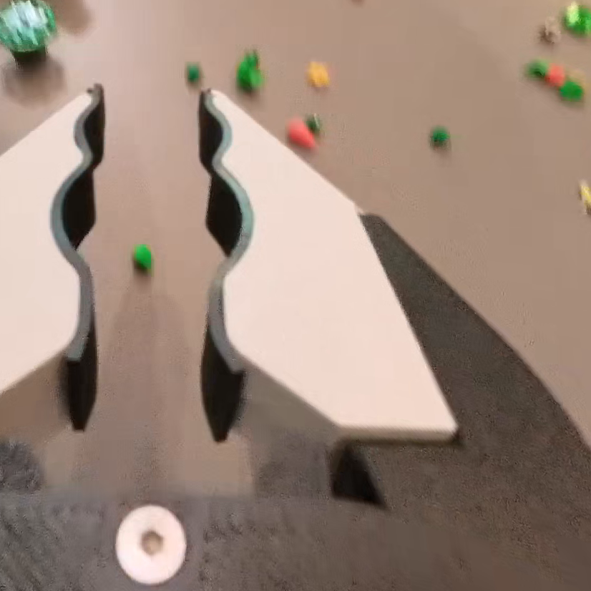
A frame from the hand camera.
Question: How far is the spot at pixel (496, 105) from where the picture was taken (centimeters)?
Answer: Roughly 28.0 centimeters.

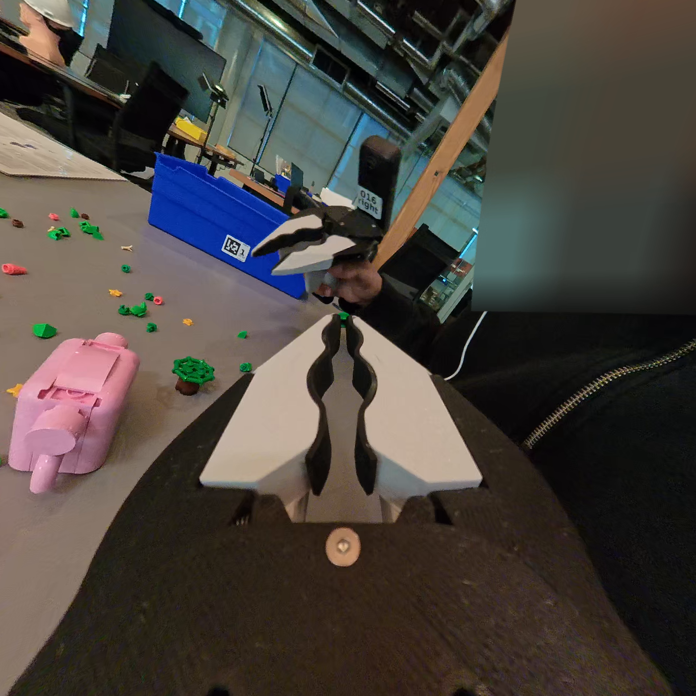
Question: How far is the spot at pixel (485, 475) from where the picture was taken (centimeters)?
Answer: Roughly 6.6 centimeters.

